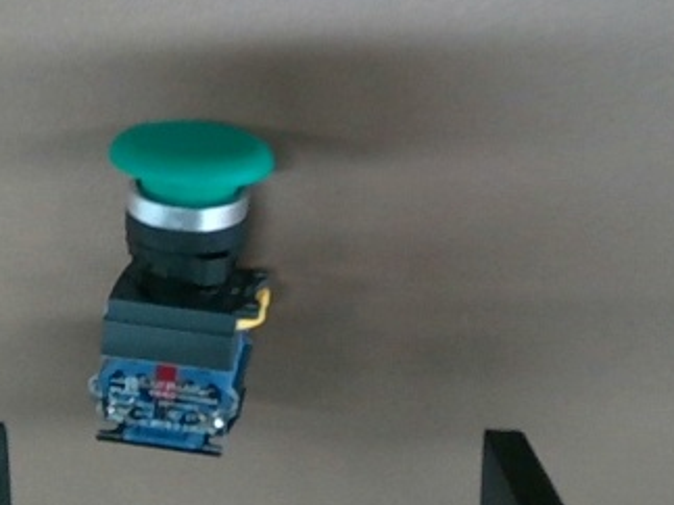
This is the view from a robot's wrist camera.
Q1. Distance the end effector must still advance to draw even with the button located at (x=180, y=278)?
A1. 0.033 meters

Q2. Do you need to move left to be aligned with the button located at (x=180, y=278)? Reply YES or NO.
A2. YES

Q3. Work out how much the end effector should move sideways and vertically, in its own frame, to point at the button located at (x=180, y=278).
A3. 0.019 meters left; 0.027 meters up

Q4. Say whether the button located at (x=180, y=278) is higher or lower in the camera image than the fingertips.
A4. higher

